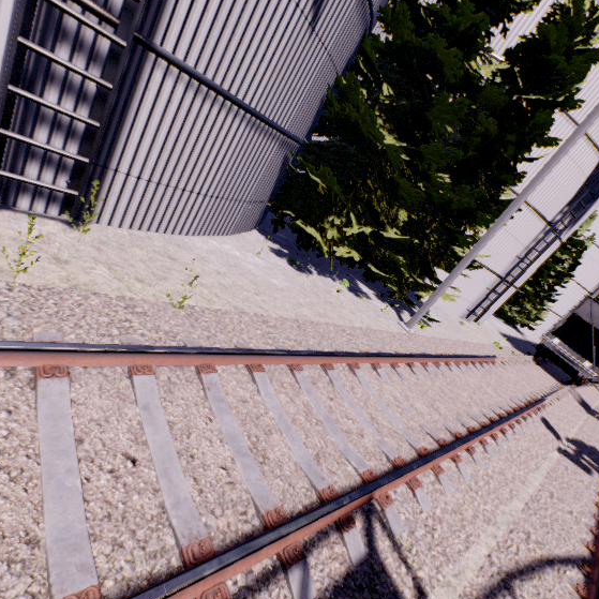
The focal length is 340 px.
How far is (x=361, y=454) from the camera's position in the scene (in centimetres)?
449

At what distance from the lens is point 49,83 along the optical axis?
4.31 metres

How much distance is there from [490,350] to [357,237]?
813cm

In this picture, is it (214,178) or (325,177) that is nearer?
(214,178)

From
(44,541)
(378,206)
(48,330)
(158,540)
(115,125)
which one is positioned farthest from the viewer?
(378,206)

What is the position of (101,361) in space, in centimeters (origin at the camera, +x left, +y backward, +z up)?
(192, -334, -61)

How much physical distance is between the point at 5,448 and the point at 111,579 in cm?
119

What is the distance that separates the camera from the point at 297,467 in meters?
3.74

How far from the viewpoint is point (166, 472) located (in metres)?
2.91

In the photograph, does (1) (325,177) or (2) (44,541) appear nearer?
(2) (44,541)

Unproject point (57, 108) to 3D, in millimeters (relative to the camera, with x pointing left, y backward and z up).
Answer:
(2939, -4223, 2313)

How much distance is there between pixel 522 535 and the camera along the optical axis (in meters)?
5.18

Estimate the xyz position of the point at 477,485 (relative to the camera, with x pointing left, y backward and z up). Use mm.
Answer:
(-2921, -5561, -3064)

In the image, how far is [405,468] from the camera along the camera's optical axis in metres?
4.36

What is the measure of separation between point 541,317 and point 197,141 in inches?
1242

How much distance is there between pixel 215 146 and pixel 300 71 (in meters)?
2.34

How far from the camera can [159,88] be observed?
5.07m

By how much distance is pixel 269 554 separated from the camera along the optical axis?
2.75 metres

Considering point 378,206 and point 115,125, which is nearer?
point 115,125

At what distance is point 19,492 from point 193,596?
1.35m

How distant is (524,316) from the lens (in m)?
27.1

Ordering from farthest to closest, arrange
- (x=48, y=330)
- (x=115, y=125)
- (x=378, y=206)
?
(x=378, y=206) > (x=115, y=125) > (x=48, y=330)

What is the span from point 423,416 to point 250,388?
12.3 feet
